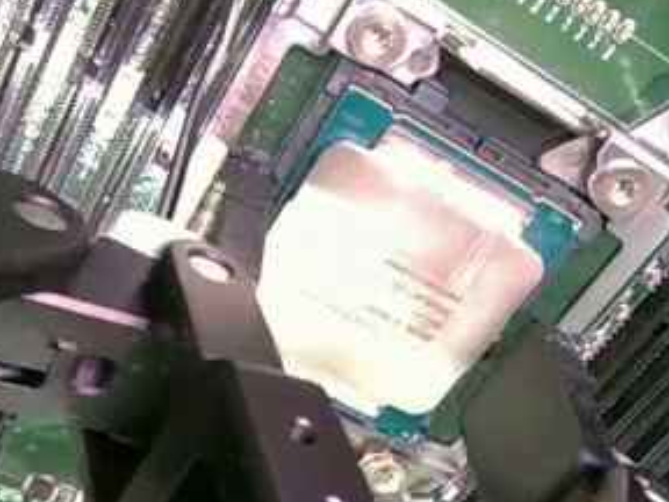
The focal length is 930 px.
Which is more close to camera, point (540, 233) or point (572, 454)?

point (572, 454)

Is point (331, 159) out past 30 centimetres from the camera? Answer yes or no.

no

What's the camera depth reading for point (607, 135) (cm)? Number only.

14.7

How far away does point (145, 10) sit from the point where this was shot (cm)? Number only.

14.0

Who's closer to the camera, point (660, 352) or point (191, 84)?

point (191, 84)

how far between point (191, 84) and point (540, 233)
Report lengths in cm. Number only.

6.1

How far are point (145, 10) and point (660, 352) from each other (cm)? Number only.

10.7

